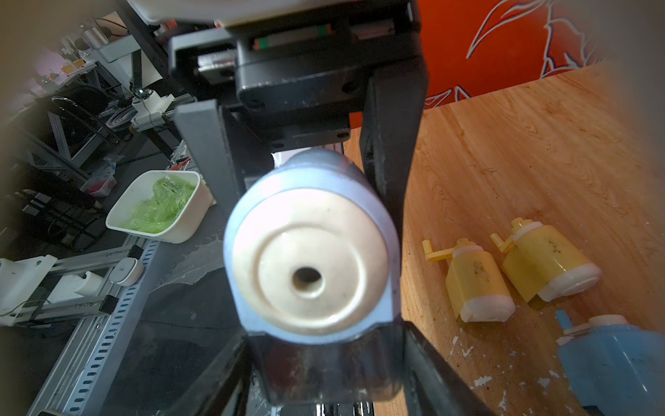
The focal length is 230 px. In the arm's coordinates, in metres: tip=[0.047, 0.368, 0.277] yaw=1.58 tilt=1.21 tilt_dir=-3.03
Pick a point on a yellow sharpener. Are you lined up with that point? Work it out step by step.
Yellow sharpener: at (546, 266)
Where the gripper would land if lowered straight down: (326, 335)
Error right in the image ≈ 0.197 m
Error up in the image ≈ 0.097 m
Image right, in the arm's axes = (cos(yaw), sin(yaw)) = (cos(1.58), sin(1.58)) = (-0.009, 1.000)
Image up, in the arm's axes = (-sin(yaw), cos(yaw)) = (-1.000, -0.009)
Move = error right · image right + error up · image up = 0.197 · (-0.009, 1.000) + 0.097 · (-1.000, -0.009) = (-0.099, 0.196) m
Goal = tip + move = (0.047, 0.368) + (-0.099, 0.196) = (-0.052, 0.564) m
Length of the move = √((-0.099)² + 0.196²) = 0.220 m
Lined up (within 0.02 m)? 0.220 ≥ 0.02, so no
